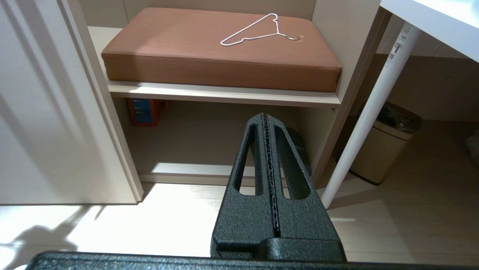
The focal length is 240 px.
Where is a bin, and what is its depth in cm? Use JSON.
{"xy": [396, 126], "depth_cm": 83.3}
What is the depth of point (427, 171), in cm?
107.6
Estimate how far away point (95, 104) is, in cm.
60.2
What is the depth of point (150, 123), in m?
1.094
